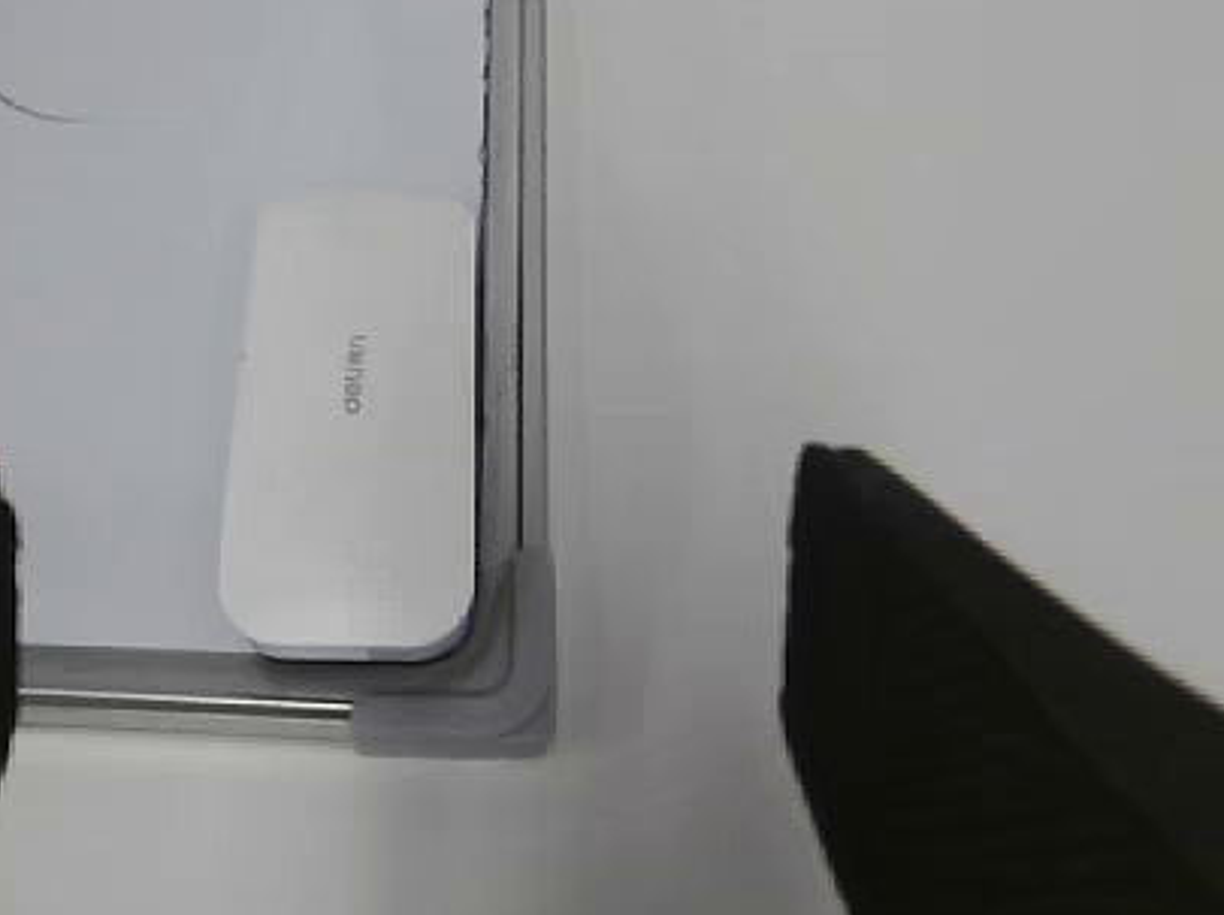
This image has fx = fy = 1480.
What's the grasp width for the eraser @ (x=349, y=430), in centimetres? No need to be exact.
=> 6
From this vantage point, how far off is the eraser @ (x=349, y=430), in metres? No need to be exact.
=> 0.37
